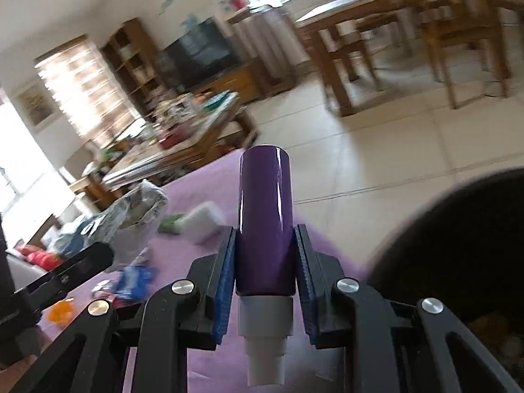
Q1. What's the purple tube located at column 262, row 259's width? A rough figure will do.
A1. Around 2cm.

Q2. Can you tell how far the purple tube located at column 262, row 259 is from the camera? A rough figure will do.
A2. Around 10cm.

